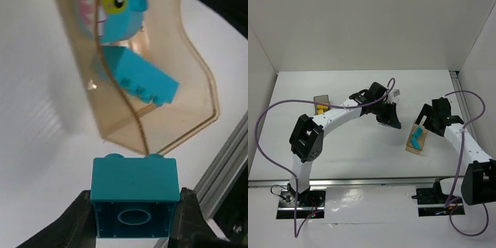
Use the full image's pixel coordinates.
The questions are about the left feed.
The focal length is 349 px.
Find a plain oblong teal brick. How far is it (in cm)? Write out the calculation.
Pixel: (137, 77)
Edge pixels: (103, 55), (173, 99)
Size in the image = √((173 - 103)² + (99 - 55)²) = 83 px
True size ≈ 6.8 cm
Distance from the camera = focal length × true size / size in the image = 349 × 6.8 / 83 = 28.6 cm
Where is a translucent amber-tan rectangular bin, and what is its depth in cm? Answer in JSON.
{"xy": [182, 113], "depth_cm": 29.3}
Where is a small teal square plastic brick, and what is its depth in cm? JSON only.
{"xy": [135, 199], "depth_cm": 12.8}
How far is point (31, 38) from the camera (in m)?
0.239
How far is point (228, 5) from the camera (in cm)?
15.5
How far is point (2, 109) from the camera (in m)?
0.239
